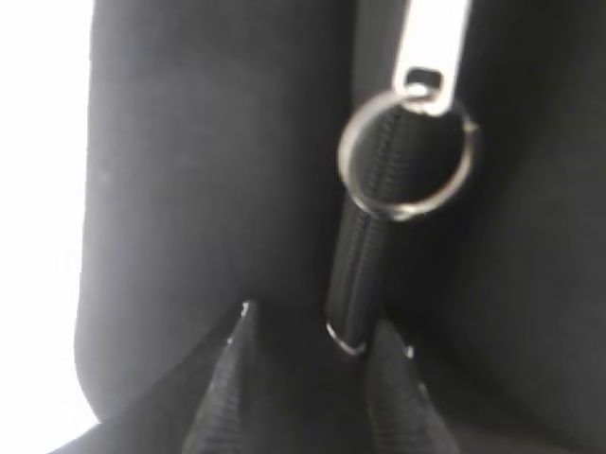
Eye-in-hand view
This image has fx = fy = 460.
So how far away from us is pixel [226, 400] in this picture, in centimeters?
approx. 8.6 cm
In terms of distance to the camera, which is greater: pixel [360, 308] or pixel [197, 377]?
pixel [360, 308]
Which has the larger depth value, pixel [6, 428] or pixel [222, 412]?
pixel [6, 428]
What's the 3D distance pixel [231, 421] to pixel [267, 233], in centimeters?
approx. 4.9 cm
